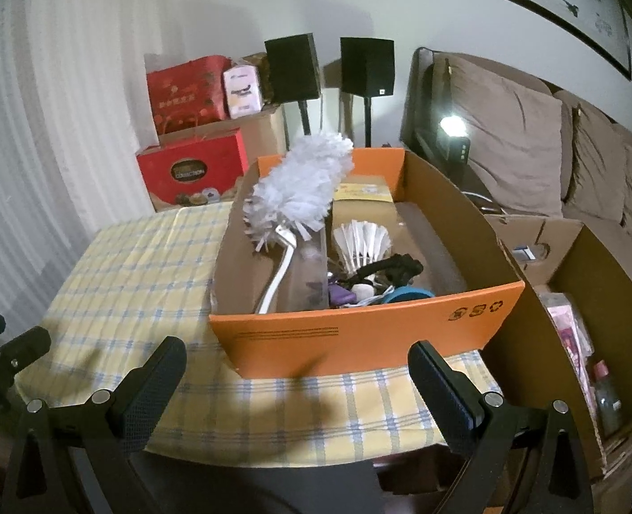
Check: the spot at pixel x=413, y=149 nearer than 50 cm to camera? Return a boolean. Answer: false
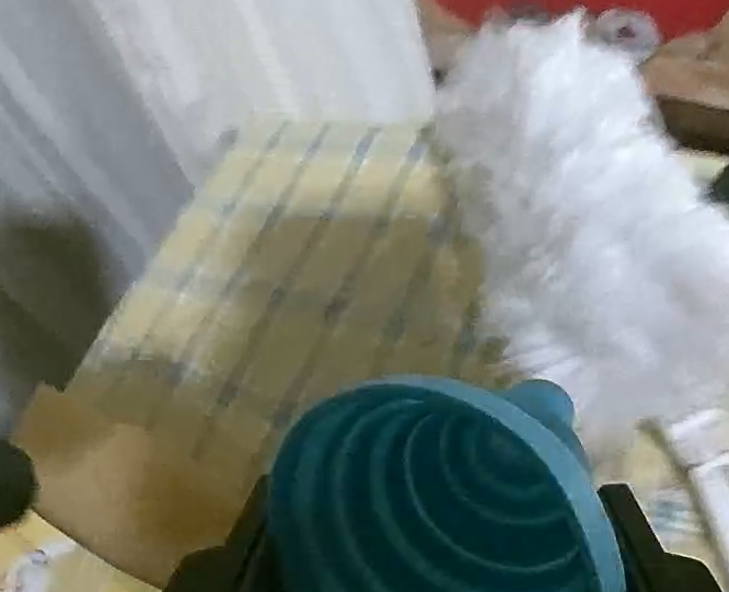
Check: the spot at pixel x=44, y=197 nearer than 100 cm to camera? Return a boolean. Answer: true
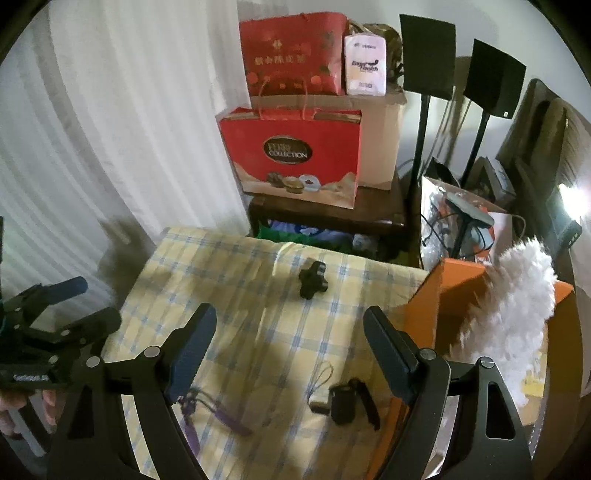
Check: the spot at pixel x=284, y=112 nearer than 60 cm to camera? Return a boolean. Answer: true
